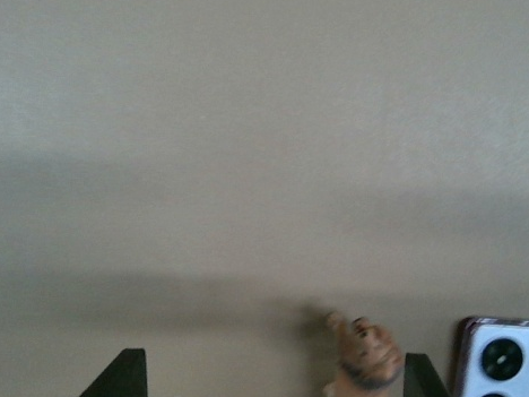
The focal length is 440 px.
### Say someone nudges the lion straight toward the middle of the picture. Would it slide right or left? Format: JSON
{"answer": "left"}

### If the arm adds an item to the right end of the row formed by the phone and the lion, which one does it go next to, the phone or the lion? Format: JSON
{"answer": "the phone"}

